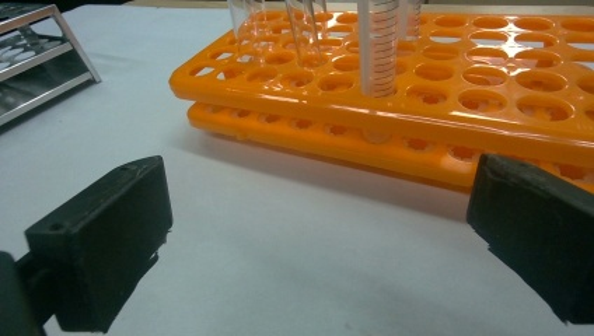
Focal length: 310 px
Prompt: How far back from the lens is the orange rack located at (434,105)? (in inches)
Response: Somewhere near 5 inches.

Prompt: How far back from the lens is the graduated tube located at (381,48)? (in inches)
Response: Somewhere near 5 inches.

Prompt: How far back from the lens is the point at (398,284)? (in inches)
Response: Somewhere near 5 inches.

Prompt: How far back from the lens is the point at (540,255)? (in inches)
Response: Somewhere near 3 inches.

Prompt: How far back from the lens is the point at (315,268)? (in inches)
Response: Somewhere near 5 inches.

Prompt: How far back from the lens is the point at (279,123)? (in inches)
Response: Somewhere near 7 inches.

